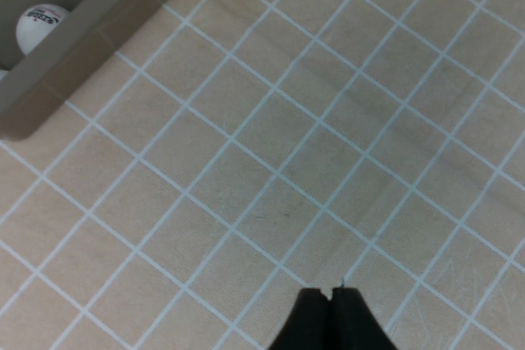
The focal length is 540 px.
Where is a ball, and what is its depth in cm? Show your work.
Location: (43, 16)
Endpoints: (17, 42), (53, 5)
Span in pixels = √((53 - 17)² + (42 - 5)²) = 52 px
True span ≈ 3.1 cm
Distance from the camera = focal length · true span / span in pixels = 540 · 3.1 / 52 = 32.2 cm
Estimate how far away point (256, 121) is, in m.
0.359
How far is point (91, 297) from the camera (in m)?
0.328
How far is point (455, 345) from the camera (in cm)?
33.7
